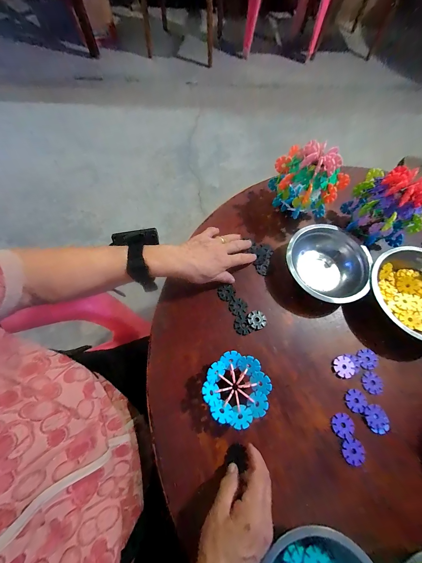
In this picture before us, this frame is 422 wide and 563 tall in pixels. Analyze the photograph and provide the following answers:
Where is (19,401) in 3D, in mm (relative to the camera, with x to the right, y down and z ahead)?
(-159, 99, 185)

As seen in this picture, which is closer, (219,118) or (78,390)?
(78,390)

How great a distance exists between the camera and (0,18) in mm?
1480

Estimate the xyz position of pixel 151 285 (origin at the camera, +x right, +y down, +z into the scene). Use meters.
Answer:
(-0.092, 0.006, 0.347)

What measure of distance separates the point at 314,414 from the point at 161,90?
2.01m

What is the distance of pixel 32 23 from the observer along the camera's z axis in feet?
5.00

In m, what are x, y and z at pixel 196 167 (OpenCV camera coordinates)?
(-0.081, -0.654, 1.281)

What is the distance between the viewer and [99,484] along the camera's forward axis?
0.715 feet

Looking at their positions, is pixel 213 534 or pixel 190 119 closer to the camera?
pixel 213 534

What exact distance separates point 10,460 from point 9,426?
0.078 feet

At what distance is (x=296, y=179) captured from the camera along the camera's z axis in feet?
1.24

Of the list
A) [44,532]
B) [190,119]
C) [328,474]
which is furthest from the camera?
[190,119]

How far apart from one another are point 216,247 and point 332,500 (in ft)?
1.27

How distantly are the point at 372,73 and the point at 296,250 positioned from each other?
5.770 feet

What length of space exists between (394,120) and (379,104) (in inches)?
5.73

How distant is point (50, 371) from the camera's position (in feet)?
0.76

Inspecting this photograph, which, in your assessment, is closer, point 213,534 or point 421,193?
point 213,534

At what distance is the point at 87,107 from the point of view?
1.27m

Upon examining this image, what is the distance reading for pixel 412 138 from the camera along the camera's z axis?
117.6 cm

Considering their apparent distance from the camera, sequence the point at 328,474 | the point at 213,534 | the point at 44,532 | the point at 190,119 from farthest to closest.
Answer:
the point at 190,119 > the point at 328,474 > the point at 213,534 > the point at 44,532

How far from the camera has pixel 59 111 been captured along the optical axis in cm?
123.9

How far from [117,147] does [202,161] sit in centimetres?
47.7

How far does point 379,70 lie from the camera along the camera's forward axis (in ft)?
4.58
